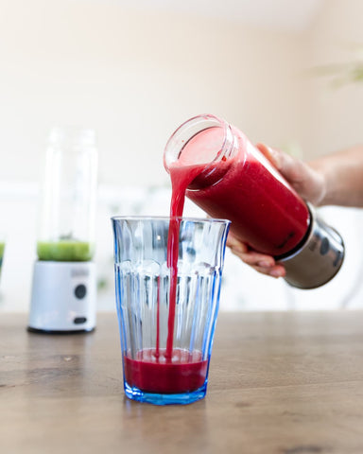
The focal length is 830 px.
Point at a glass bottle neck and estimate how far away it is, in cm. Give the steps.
Position in the image: (202, 148)
Endpoints: (164, 165), (233, 133)
Apparent size = √((233 - 164)² + (165 - 133)²) = 76 px
Physical size ≈ 6.4 cm
Distance = focal length × physical size / apparent size = 830 × 6.4 / 76 = 69.9 cm
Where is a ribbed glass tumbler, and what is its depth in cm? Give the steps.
Position in the image: (166, 305)
Endpoints: (164, 404), (168, 218)
Apparent size = √((168 - 164)² + (404 - 218)²) = 186 px
Physical size ≈ 12.9 cm
Distance = focal length × physical size / apparent size = 830 × 12.9 / 186 = 57.6 cm
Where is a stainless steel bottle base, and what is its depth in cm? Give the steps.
Position in the image: (315, 256)
Endpoints: (299, 288), (331, 227)
Apparent size = √((331 - 299)² + (288 - 227)²) = 69 px
Physical size ≈ 6.8 cm
Distance = focal length × physical size / apparent size = 830 × 6.8 / 69 = 81.8 cm
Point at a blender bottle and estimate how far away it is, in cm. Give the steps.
Position in the image: (66, 235)
Endpoints: (60, 332), (74, 128)
Apparent size = √((74 - 60)² + (332 - 128)²) = 204 px
Physical size ≈ 22.0 cm
Distance = focal length × physical size / apparent size = 830 × 22.0 / 204 = 89.5 cm
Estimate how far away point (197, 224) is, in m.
0.57
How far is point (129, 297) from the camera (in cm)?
58.8
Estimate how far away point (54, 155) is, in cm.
93.0
